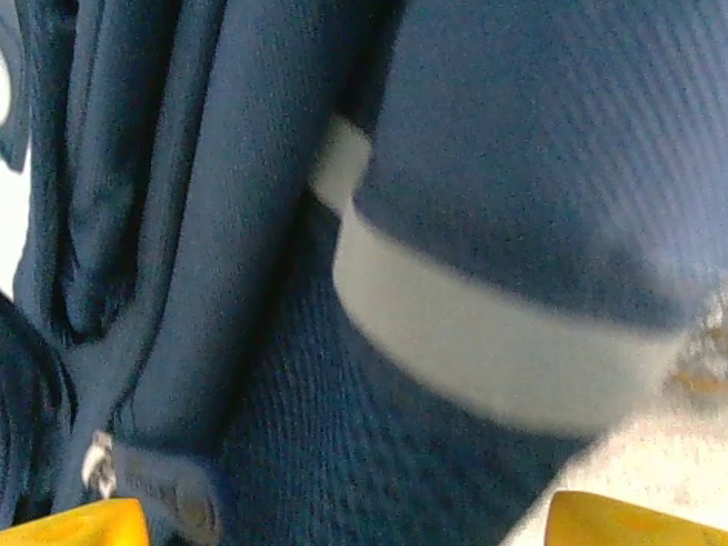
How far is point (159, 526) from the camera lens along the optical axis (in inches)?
3.87

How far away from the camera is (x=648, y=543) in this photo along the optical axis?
73mm

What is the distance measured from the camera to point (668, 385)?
107 mm

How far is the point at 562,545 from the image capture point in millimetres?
85

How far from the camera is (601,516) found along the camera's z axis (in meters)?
0.081

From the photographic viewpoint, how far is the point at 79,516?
0.082 metres

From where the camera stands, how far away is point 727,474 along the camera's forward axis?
105 mm

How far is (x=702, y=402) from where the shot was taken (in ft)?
0.344
